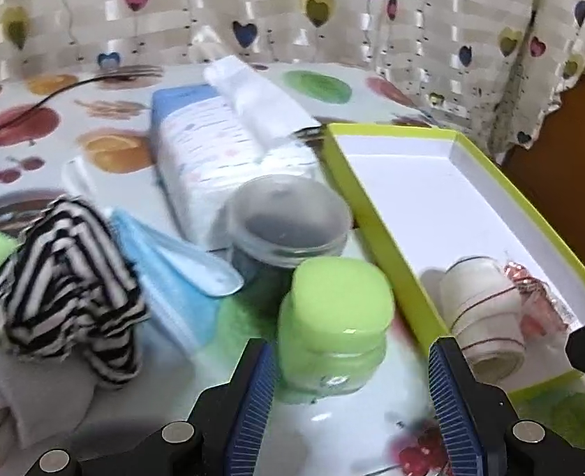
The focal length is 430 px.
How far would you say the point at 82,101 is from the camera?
17.12 inches

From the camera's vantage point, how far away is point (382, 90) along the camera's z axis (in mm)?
554

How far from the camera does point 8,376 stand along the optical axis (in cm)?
15.0

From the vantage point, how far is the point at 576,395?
0.754 ft

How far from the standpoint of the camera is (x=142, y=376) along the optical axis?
214 millimetres

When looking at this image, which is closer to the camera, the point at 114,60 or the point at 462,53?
the point at 114,60

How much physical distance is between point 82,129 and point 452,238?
1.198 ft

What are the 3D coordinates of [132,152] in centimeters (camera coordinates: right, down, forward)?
(-14.6, -7.6, 36.6)

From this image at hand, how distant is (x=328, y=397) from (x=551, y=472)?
0.171 metres

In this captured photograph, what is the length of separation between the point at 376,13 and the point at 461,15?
218 millimetres

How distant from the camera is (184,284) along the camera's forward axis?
0.223 meters

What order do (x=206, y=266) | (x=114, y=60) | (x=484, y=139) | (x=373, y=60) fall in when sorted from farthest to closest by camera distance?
(x=484, y=139) > (x=373, y=60) > (x=114, y=60) > (x=206, y=266)

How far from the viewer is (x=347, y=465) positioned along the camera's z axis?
19.2 cm

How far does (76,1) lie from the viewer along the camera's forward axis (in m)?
0.502

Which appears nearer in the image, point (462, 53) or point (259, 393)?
point (259, 393)

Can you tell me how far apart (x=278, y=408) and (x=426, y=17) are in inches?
31.82

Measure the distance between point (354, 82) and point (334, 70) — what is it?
0.043 metres

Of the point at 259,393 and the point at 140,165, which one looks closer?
the point at 259,393

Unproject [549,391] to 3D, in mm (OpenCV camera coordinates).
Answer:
(164, 102, 231)

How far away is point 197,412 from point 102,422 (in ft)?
0.449

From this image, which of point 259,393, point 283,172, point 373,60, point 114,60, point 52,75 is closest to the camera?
point 259,393

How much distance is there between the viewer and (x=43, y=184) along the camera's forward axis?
1.042ft

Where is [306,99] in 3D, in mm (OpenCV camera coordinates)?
(14, -167, 503)
